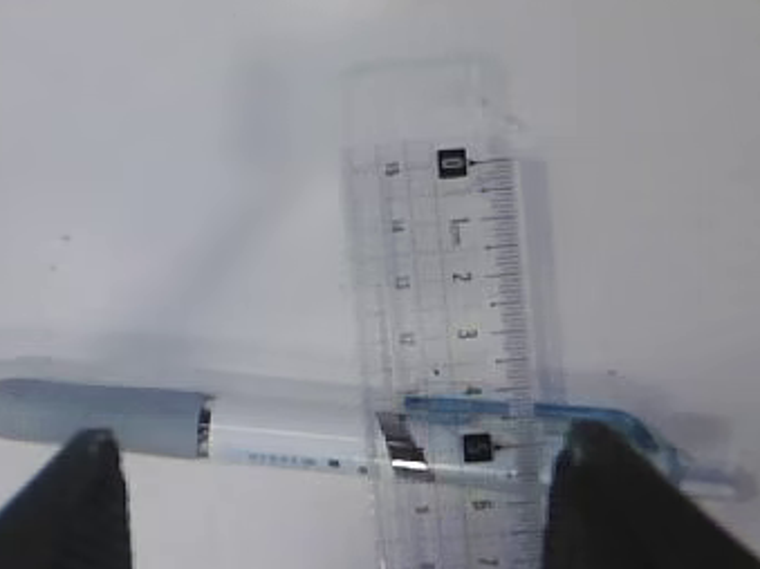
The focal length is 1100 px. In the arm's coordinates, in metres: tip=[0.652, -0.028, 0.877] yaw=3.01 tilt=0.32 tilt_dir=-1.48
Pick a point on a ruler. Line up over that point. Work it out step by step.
Ruler: pixel (436, 178)
Going straight down, the gripper lands at: (356, 310)
Error right in the picture ~ 0.015 m
Error up in the picture ~ 0.025 m
Picture right, in the arm's axes = (cos(yaw), sin(yaw)) = (cos(3.01), sin(3.01)) = (-0.991, 0.131)
Picture up, in the arm's axes = (-sin(yaw), cos(yaw)) = (-0.131, -0.991)
Move = error right * picture right + error up * picture up = 0.015 * (-0.991, 0.131) + 0.025 * (-0.131, -0.991) = (-0.018, -0.023) m
Goal = tip + move = (0.652, -0.028) + (-0.018, -0.023) = (0.634, -0.051) m
Length of the move = sqrt((-0.018)**2 + (-0.023)**2) = 0.029 m
Lined up before the move (within 0.02 m)? 0.029 >= 0.02, so no
